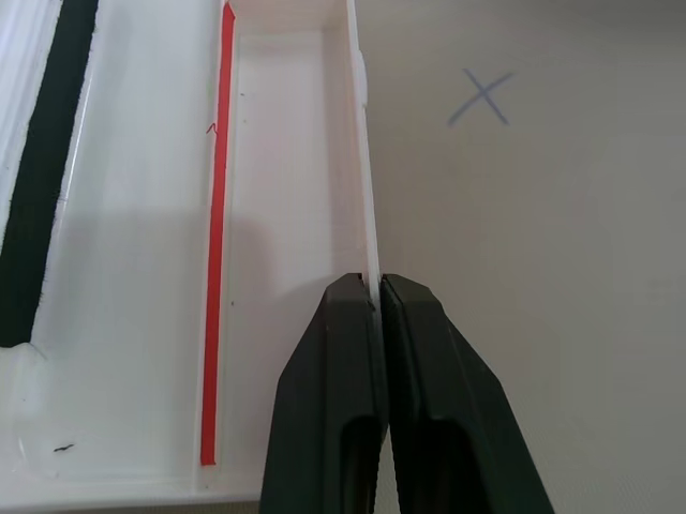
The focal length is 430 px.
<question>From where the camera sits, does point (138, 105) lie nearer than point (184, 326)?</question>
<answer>No</answer>
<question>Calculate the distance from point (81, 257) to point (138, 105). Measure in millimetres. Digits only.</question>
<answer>50</answer>
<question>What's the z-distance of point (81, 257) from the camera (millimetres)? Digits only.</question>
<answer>109</answer>
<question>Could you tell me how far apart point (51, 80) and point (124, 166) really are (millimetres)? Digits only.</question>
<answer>33</answer>
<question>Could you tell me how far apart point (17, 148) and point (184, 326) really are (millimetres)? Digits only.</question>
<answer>65</answer>
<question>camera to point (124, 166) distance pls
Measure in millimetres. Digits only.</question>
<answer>119</answer>
